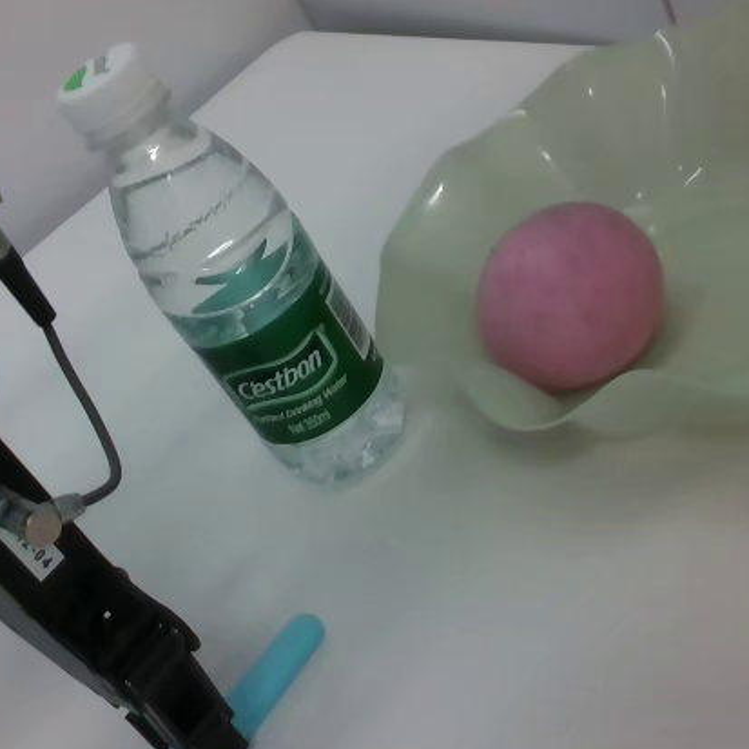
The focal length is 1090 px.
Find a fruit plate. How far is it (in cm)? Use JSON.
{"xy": [729, 129], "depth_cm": 43.2}
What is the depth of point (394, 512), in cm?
40.8
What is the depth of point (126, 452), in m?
0.533
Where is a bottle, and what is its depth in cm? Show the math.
Position in the image: (234, 272)
Endpoints: (89, 64), (370, 467)
Apparent span = √((370 − 89)² + (467 − 64)²) = 491 px
Real span ≈ 17.8 cm
Depth = focal length × real span / apparent span = 1090 × 17.8 / 491 = 39.5 cm
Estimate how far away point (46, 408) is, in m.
0.608
